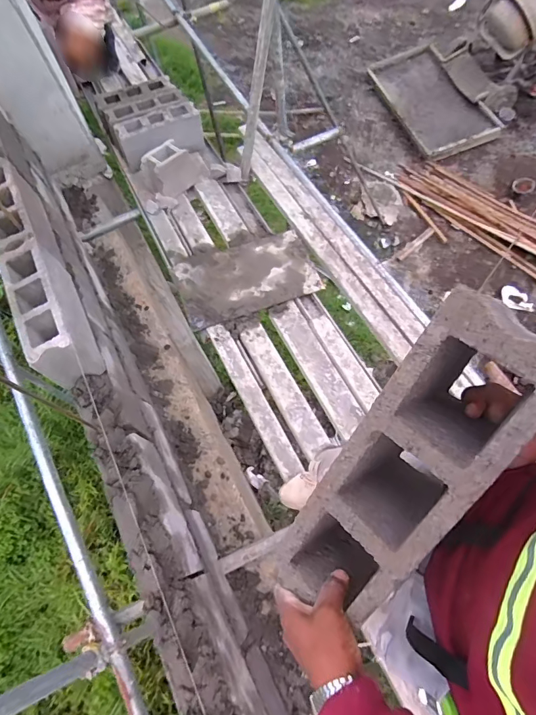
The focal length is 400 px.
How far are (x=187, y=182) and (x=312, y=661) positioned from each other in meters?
2.189

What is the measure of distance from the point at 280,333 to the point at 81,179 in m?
1.651

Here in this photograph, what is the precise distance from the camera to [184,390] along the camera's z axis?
1.739 m

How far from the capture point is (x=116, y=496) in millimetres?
1070

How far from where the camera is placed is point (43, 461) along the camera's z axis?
5.014 feet

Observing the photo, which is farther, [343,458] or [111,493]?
[111,493]

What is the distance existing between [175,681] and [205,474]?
726 millimetres

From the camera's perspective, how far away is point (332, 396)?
1.562 metres

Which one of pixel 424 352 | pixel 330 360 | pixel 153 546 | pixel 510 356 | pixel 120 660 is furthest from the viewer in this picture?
pixel 330 360

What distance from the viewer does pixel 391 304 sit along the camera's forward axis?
172.7cm

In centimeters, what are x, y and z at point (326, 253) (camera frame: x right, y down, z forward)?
(27.6, -48.9, 189.6)

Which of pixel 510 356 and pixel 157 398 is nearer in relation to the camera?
pixel 510 356

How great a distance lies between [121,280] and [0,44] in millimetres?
1082

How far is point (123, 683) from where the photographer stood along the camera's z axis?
1.210 metres

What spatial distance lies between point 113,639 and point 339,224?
1.911 metres

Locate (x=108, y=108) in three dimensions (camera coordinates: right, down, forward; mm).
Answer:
(-876, -1375, 2221)

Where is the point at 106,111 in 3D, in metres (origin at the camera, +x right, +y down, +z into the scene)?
(-0.890, -1.356, 2.219)

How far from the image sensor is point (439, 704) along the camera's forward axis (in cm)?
51.9

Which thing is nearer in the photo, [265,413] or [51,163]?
[265,413]

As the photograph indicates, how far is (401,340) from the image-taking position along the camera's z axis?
1636 mm

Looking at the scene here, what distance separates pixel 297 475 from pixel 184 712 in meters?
0.695

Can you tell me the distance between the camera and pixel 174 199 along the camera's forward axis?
2.092 m

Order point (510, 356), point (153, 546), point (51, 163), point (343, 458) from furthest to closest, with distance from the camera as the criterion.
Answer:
point (51, 163)
point (153, 546)
point (343, 458)
point (510, 356)
